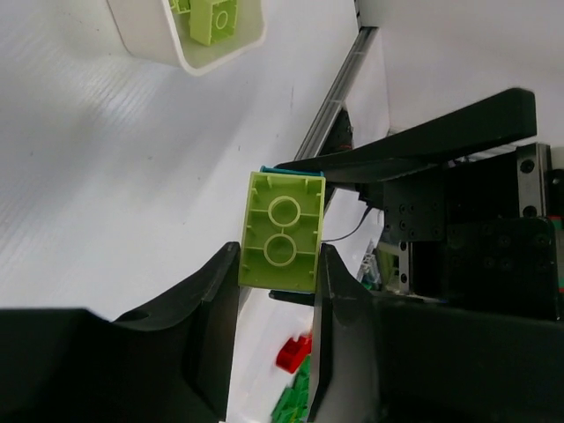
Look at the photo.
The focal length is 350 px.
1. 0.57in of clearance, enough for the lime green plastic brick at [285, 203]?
nope
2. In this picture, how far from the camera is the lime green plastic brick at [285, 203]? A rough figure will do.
around 6in
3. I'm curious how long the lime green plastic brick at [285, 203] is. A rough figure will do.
around 2in
